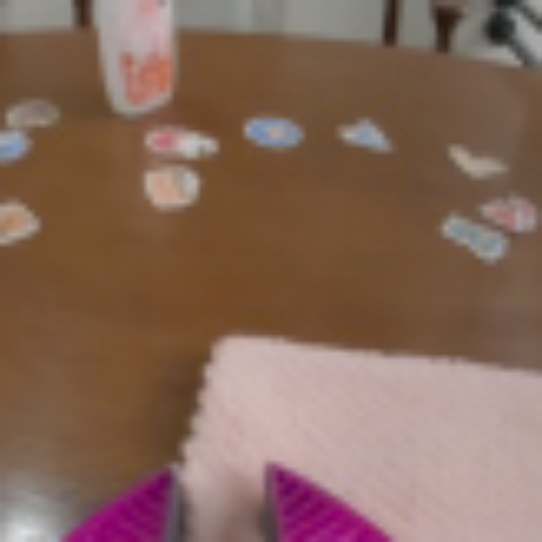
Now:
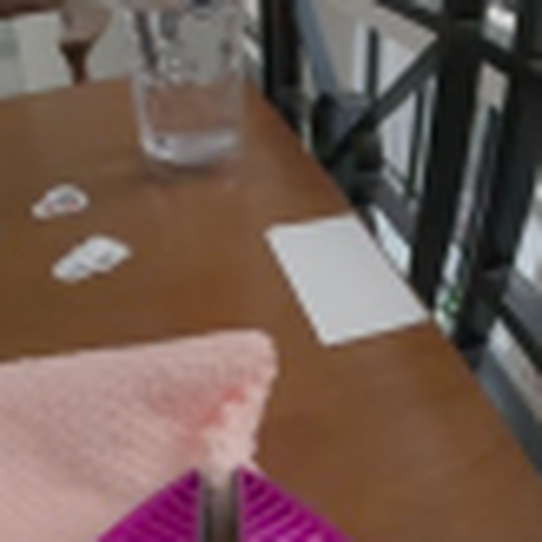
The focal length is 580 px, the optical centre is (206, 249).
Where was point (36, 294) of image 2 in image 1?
out of view
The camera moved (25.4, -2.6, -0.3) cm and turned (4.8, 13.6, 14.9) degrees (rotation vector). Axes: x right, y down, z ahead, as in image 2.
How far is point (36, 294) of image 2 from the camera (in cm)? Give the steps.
Match in image 1: out of view, so can't triangulate
Depth by eye: about 31.3 cm
